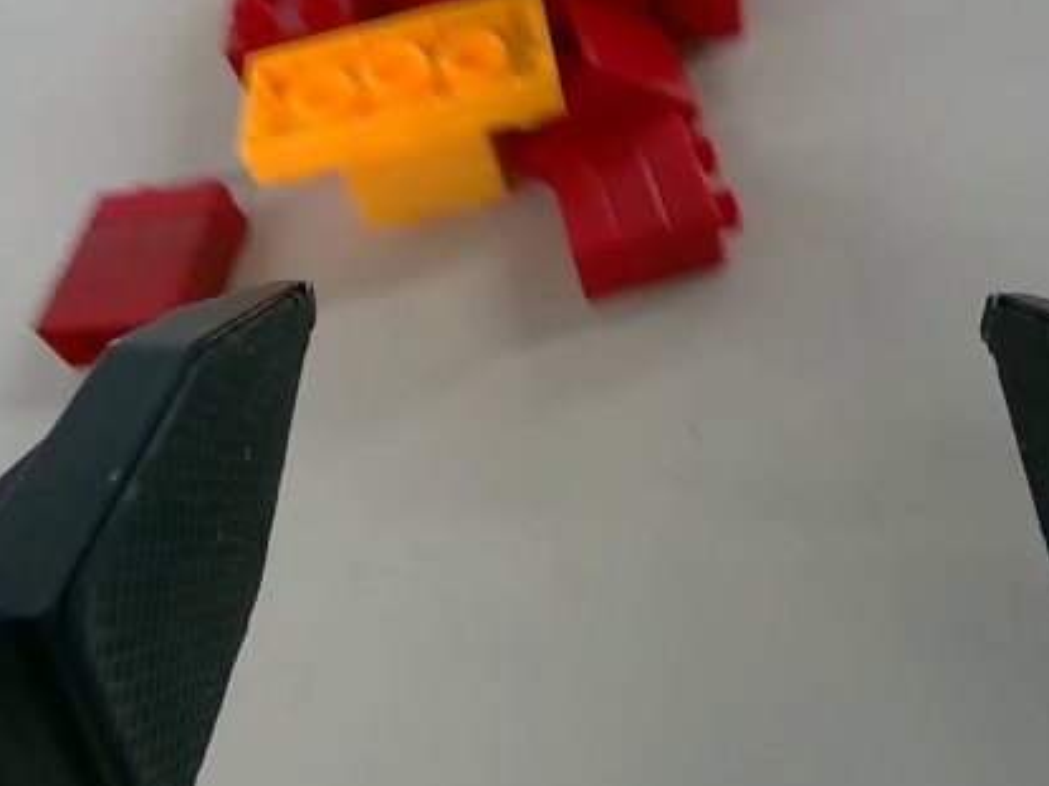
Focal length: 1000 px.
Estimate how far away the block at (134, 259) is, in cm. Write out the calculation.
Real span ≈ 4.1 cm
Edge pixels: (44, 309), (234, 204)
Apparent span = √((234 − 44)² + (309 − 204)²) = 217 px
Distance from the camera = focal length × real span ÷ apparent span = 1000 × 4.1 ÷ 217 = 18.9 cm
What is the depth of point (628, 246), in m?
0.17
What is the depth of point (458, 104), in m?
0.18
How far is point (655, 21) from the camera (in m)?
0.22
